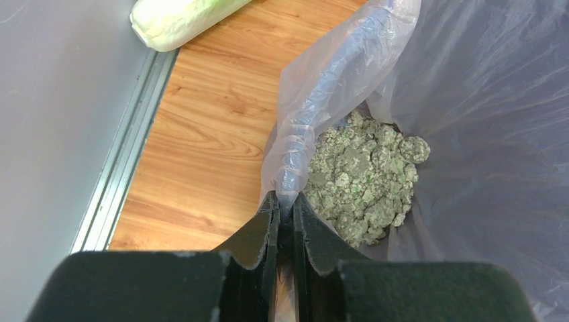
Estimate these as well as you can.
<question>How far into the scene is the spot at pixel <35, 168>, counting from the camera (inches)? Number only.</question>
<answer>11.7</answer>
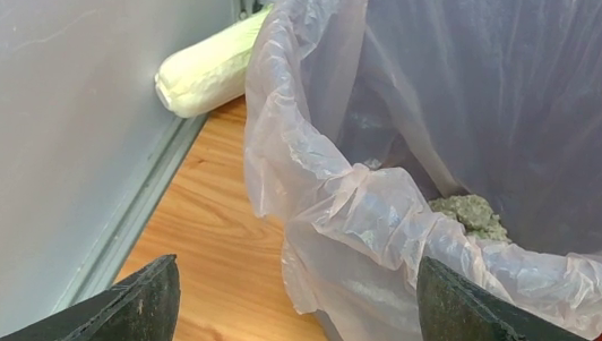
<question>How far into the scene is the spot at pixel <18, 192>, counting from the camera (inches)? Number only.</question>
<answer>15.3</answer>
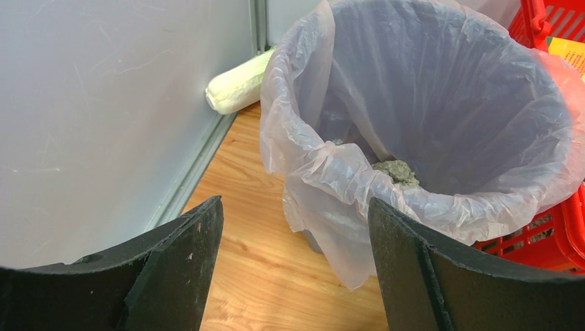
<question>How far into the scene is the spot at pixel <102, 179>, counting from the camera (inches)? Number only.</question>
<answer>14.4</answer>
